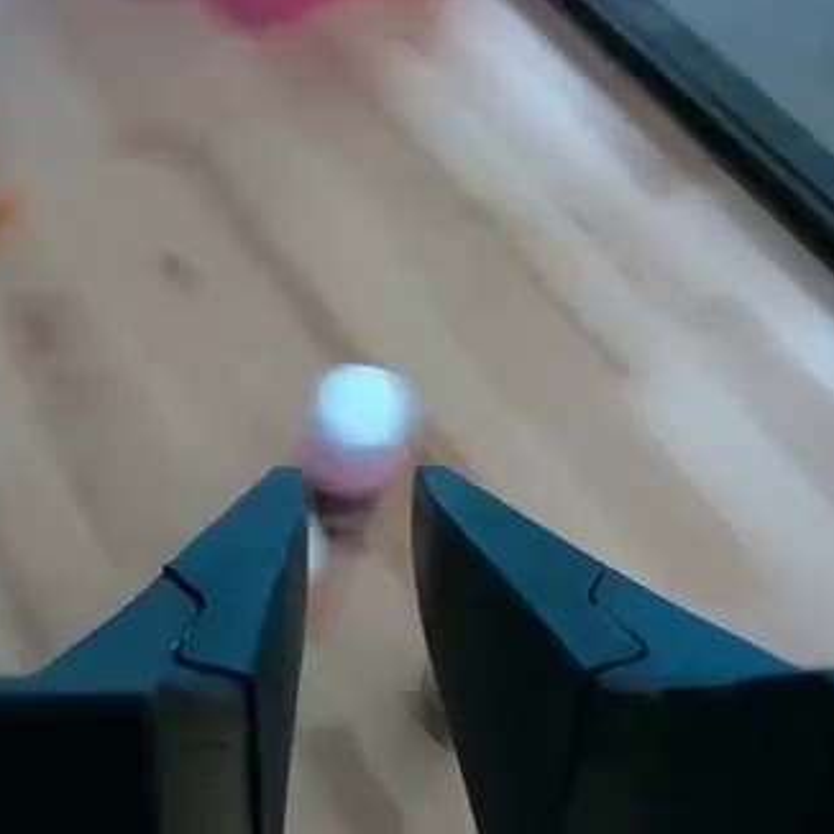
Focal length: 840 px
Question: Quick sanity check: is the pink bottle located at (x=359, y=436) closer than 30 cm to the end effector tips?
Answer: Yes

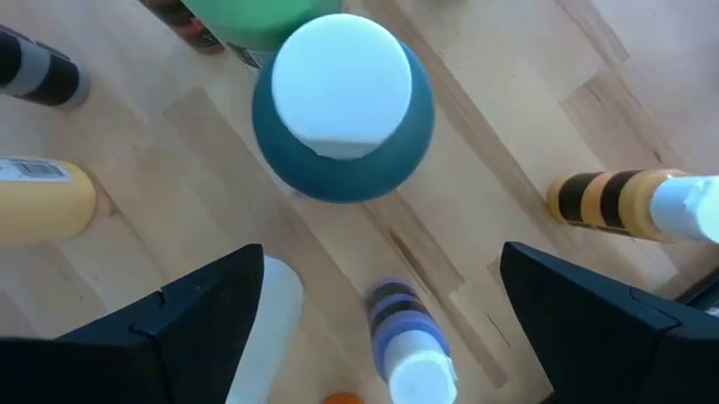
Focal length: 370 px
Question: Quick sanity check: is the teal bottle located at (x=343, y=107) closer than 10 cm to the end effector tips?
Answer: Yes

